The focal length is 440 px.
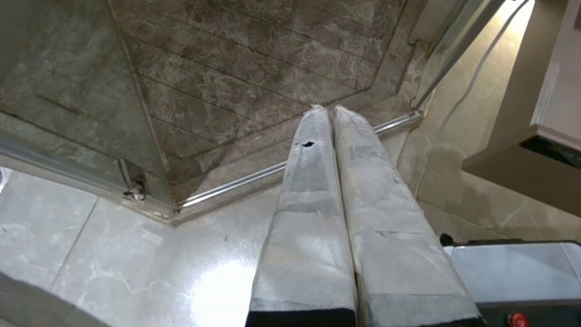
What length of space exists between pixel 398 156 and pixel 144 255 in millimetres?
584

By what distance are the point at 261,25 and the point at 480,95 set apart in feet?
1.744

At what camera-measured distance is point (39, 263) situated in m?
0.922

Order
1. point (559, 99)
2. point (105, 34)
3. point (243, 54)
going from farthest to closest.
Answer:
1. point (243, 54)
2. point (105, 34)
3. point (559, 99)

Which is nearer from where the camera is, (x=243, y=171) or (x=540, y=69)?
(x=540, y=69)

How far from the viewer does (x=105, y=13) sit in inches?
37.31

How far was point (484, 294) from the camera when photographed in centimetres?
67.7

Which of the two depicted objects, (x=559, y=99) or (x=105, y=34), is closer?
(x=559, y=99)

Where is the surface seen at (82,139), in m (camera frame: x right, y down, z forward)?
(-0.264, -0.030, 0.551)

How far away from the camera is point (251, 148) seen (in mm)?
949

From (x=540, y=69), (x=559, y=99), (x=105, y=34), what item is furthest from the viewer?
(x=105, y=34)

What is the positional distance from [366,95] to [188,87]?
40.1 centimetres

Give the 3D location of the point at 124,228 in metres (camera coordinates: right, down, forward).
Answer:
(-0.354, 0.138, 0.935)

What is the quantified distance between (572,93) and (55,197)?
1.027m

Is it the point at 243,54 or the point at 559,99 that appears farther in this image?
the point at 243,54

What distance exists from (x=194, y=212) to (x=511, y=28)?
33.53 inches

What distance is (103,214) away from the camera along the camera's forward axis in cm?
94.2

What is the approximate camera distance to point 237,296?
2.969 ft

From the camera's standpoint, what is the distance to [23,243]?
0.931 metres

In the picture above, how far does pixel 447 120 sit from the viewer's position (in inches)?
38.63

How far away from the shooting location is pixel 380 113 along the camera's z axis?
37.30 inches

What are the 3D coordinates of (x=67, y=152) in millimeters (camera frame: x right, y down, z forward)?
(-250, -12, 487)

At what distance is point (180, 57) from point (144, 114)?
155 millimetres
